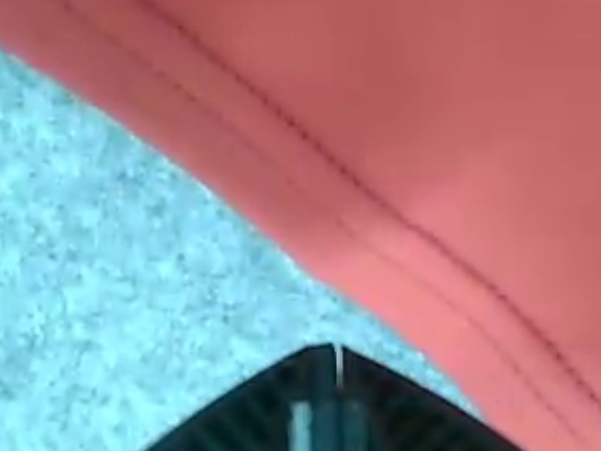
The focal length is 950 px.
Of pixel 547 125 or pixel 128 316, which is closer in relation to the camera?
pixel 547 125

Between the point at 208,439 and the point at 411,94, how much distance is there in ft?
0.19

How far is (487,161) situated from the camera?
0.475ft

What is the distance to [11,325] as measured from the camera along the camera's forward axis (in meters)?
0.17

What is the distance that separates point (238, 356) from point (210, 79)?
2.04 inches

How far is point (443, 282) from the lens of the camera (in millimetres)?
151

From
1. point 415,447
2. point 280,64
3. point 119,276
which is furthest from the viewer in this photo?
point 119,276

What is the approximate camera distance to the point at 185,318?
163 millimetres

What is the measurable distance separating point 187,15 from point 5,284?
0.190 feet

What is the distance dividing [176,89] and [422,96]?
36mm

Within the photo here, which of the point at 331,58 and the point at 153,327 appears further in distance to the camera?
the point at 153,327

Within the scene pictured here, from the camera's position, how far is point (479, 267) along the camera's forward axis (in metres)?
0.15

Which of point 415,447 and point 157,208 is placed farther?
point 157,208

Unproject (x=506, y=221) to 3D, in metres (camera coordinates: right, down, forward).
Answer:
(0.033, -0.001, 0.148)

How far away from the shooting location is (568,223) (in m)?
0.15

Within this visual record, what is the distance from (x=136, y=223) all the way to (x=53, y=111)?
2.1 cm

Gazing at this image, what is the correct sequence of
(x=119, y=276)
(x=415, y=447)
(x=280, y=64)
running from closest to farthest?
(x=415, y=447) < (x=280, y=64) < (x=119, y=276)

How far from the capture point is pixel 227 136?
5.55 inches

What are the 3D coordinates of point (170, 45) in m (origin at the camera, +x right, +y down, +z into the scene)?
(-0.018, -0.025, 0.134)

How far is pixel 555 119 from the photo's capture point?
0.466ft

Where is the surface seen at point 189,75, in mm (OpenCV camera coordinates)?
(-16, -21, 136)

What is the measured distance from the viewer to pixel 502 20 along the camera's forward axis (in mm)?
136
